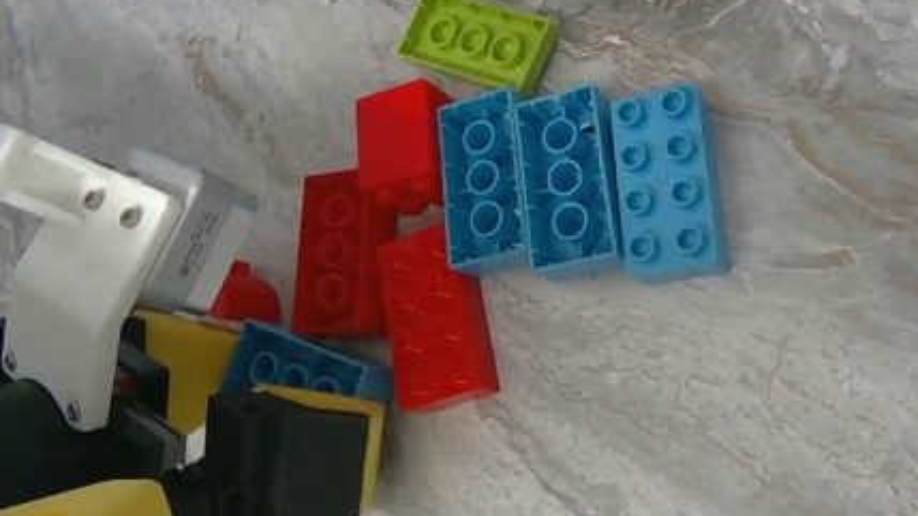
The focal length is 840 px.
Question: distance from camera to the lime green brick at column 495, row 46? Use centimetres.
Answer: 33.1 centimetres

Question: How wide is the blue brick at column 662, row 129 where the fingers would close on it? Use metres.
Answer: 0.033 metres

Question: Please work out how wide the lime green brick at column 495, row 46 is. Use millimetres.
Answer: 31 millimetres

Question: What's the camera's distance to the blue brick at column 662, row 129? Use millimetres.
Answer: 287 millimetres

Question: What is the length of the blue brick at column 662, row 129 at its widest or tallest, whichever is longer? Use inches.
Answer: 2.6 inches

